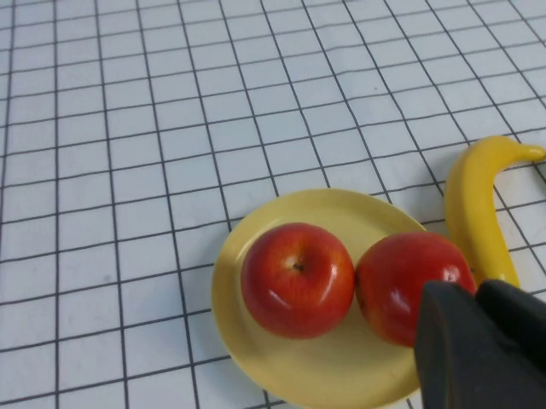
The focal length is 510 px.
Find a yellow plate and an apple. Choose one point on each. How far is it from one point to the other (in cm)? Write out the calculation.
Yellow plate: at (345, 368), depth ≈ 36.7 cm
Apple: at (299, 268), depth ≈ 33.4 cm
Offset in the image plane ≈ 8.2 cm
Depth offset = 36.7 - 33.4 = 3.3 cm
Distance = √(offset in the image plane² + depth offset²) = √(8.2² + 3.3²) = 8.8 cm
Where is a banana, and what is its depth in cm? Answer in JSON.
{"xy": [474, 230], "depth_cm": 39.3}
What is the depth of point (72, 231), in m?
0.44
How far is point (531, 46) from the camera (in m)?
0.56
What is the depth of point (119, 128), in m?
0.51
